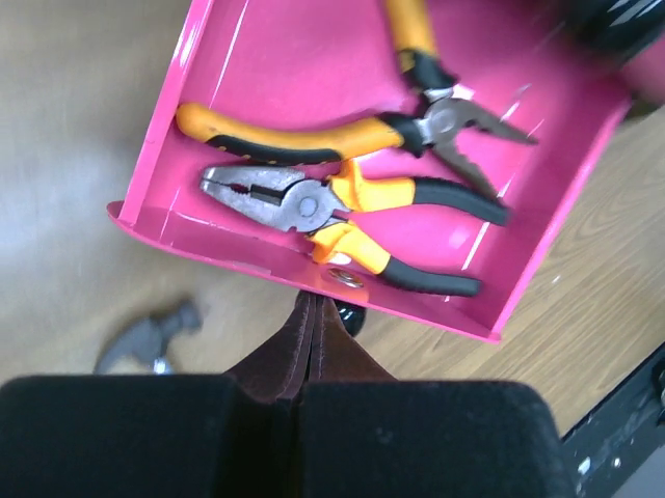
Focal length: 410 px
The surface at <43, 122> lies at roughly 17.9 centimetres from the camera.
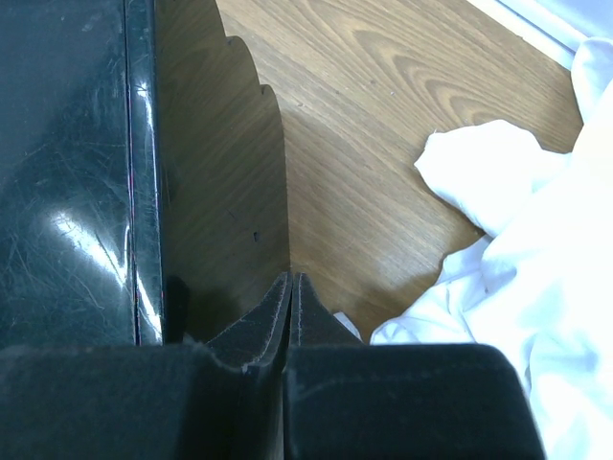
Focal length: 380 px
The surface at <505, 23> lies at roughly 26.6 centimetres from the camera.
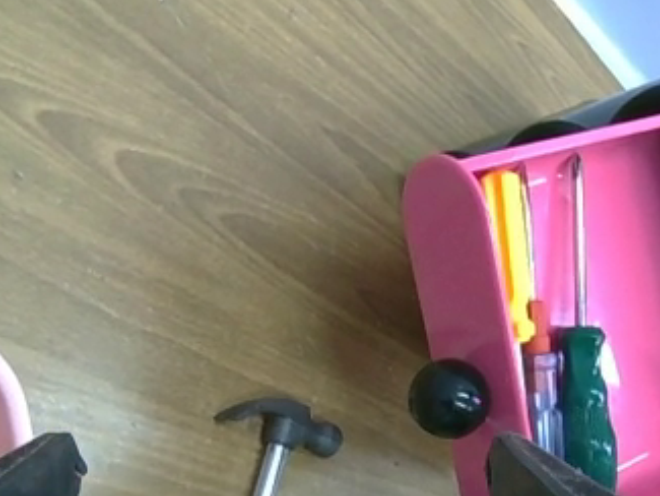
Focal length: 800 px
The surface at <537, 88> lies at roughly 59.9 centimetres from the camera.
